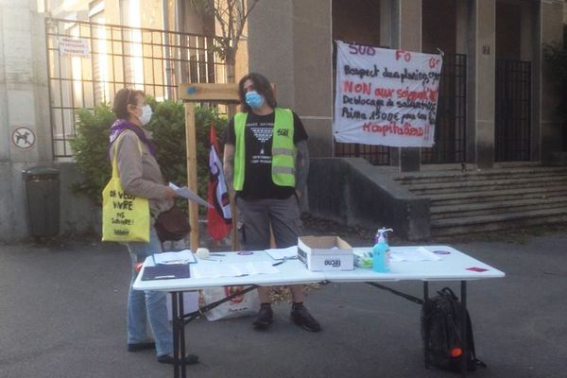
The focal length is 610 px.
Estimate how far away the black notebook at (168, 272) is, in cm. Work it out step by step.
Opposite edges: (142, 273), (189, 270)
Real span: about 27.9 cm
Apparent span = sqrt((189 - 142)^2 + (273 - 270)^2) = 47 px
Distance from the camera = focal length * real span / apparent span = 610 * 27.9 / 47 = 362.1 cm
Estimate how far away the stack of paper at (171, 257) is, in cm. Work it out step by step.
Opposite edges: (152, 260), (194, 256)
Real span: about 27.3 cm
Apparent span = sqrt((194 - 152)^2 + (260 - 256)^2) = 42 px
Distance from the camera = focal length * real span / apparent span = 610 * 27.3 / 42 = 396.5 cm
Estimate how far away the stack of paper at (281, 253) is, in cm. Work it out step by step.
Opposite edges: (266, 252), (297, 249)
Real span: about 21.5 cm
Apparent span = sqrt((297 - 266)^2 + (252 - 249)^2) = 31 px
Distance from the camera = focal length * real span / apparent span = 610 * 21.5 / 31 = 423.1 cm
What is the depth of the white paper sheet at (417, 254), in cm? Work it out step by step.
Opposite edges: (389, 257), (439, 256)
Real span: about 32.6 cm
Apparent span = sqrt((439 - 389)^2 + (257 - 256)^2) = 50 px
Distance from the camera = focal length * real span / apparent span = 610 * 32.6 / 50 = 397.7 cm
